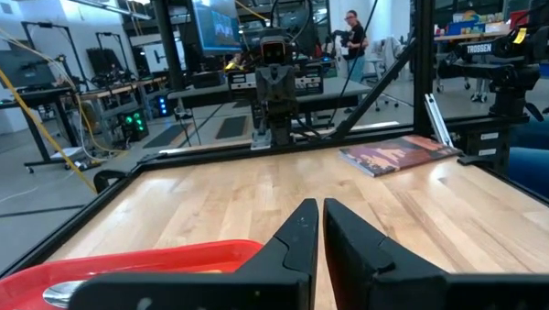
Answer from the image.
### fingertips to the tray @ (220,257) under 20 cm? (Y/N)
N

### how much do i slide the jaws over and up or down so they're lined up on the spoon
left 28 cm, then down 20 cm

### Need depth of the spoon from the camera.
33 cm

